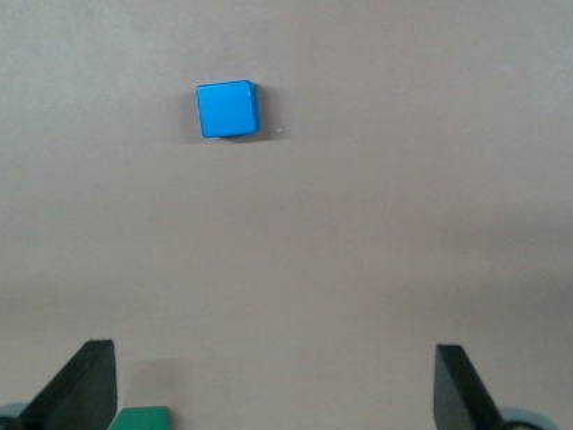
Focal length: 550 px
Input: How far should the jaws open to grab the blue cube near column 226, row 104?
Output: 5.4 cm
